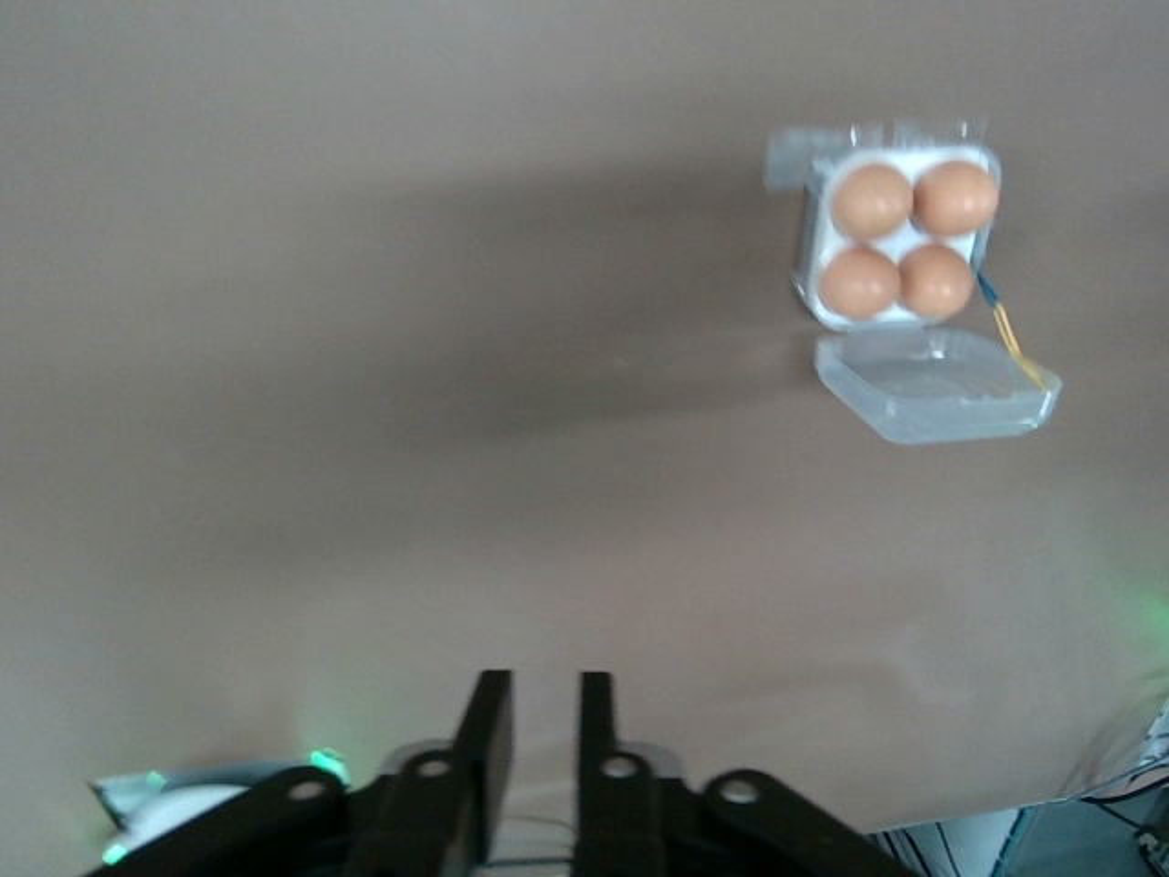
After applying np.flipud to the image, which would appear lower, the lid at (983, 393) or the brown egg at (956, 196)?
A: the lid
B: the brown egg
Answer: B
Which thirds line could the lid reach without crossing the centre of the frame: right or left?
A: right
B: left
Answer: A
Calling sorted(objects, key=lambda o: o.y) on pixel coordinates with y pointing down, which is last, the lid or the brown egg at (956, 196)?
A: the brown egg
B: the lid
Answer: B
